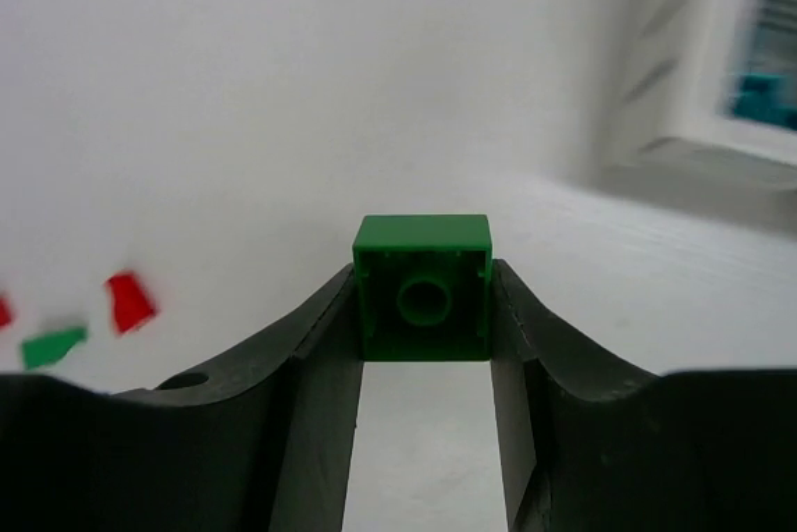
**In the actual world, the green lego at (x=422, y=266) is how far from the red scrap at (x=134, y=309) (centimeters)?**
25.6 cm

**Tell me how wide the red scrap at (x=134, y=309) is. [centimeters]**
2.1 cm

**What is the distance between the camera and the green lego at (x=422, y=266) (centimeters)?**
13.2 cm

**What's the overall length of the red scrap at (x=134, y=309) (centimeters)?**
3.2 cm

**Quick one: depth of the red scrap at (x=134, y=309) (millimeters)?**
313 mm

